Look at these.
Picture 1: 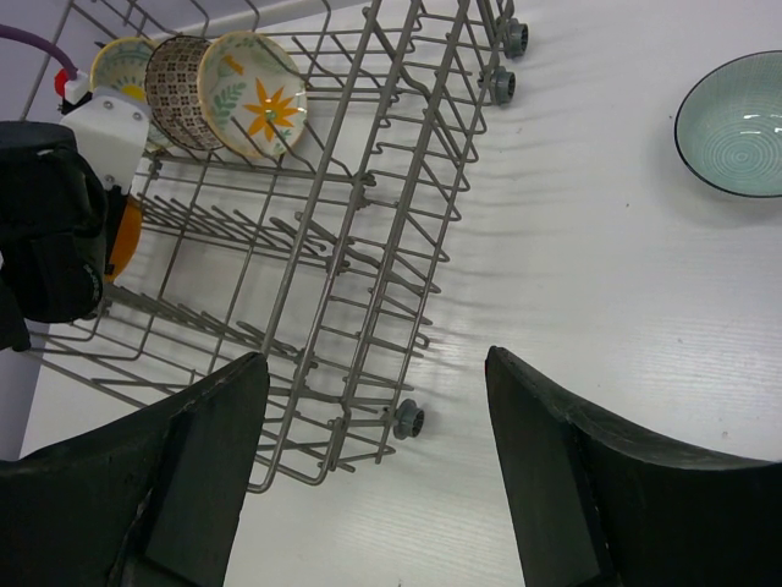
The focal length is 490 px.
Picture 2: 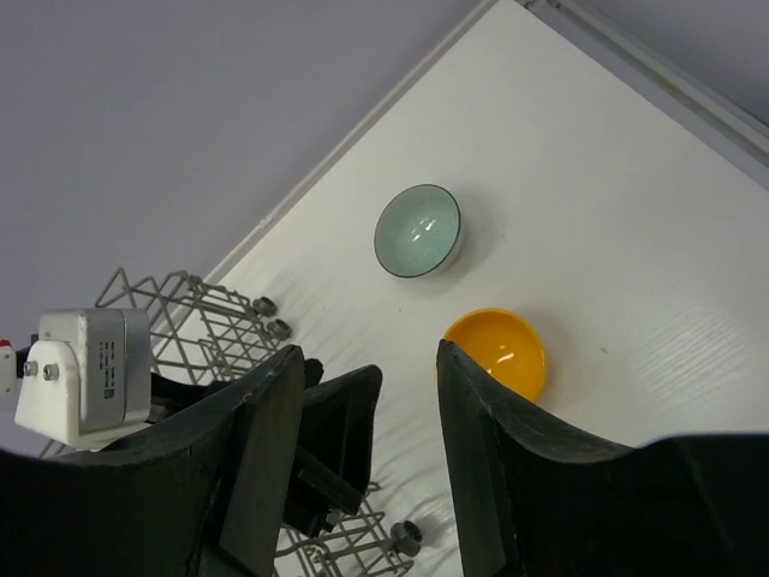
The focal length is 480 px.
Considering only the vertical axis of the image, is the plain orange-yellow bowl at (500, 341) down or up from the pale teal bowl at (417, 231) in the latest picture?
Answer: down
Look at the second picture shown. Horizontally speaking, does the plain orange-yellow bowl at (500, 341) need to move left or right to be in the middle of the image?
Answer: left
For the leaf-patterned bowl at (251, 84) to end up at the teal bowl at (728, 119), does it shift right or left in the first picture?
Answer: right
